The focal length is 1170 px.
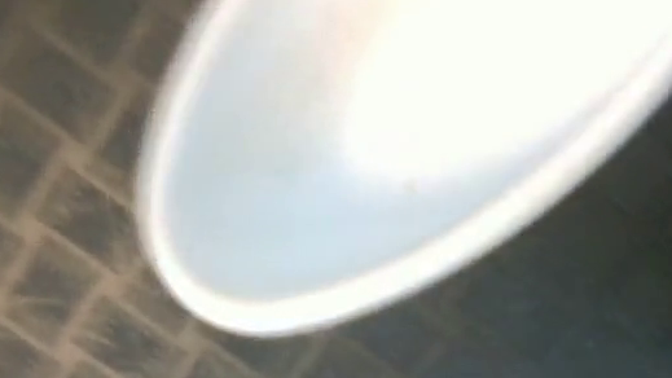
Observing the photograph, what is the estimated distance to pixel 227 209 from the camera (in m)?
0.114

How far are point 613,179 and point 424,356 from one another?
0.029 meters

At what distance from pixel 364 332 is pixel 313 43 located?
0.037 m

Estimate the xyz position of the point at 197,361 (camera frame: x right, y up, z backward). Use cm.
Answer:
(-1.6, -2.0, -13.8)

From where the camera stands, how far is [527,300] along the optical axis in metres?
0.126

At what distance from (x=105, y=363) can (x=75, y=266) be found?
12 millimetres

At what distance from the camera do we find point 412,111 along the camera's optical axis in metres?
0.110

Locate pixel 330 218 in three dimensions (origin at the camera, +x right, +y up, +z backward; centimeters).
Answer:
(0.0, -0.3, -11.3)

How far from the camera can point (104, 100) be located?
13.2 cm

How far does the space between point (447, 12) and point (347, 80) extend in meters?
0.011

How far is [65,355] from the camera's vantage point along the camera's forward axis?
0.141m

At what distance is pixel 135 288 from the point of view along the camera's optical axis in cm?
13.7

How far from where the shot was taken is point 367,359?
0.133 metres

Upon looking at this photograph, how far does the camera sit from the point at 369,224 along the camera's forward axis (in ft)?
0.367

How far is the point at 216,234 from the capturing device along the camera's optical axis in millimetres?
112

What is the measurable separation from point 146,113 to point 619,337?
0.186 ft

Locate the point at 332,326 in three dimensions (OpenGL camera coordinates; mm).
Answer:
(0, -16, -133)
